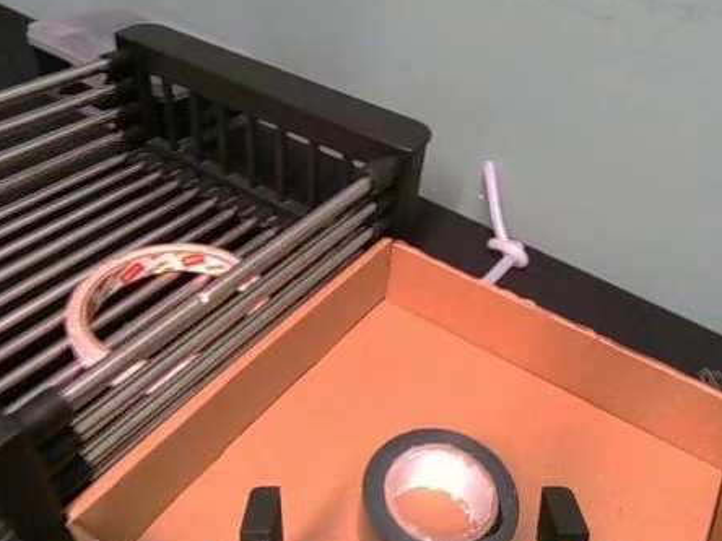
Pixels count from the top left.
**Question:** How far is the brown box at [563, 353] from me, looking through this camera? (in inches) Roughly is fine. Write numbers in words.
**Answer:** twelve inches

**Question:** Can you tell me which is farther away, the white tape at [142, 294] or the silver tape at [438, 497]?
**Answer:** the white tape

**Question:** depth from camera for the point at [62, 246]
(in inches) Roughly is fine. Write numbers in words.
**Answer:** fourteen inches

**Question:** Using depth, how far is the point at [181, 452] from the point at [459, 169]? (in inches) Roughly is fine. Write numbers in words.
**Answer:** eleven inches

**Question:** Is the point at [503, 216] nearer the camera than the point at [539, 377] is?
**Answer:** no

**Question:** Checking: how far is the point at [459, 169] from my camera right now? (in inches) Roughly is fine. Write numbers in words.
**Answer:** seventeen inches

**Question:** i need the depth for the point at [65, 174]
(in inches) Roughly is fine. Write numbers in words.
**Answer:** sixteen inches

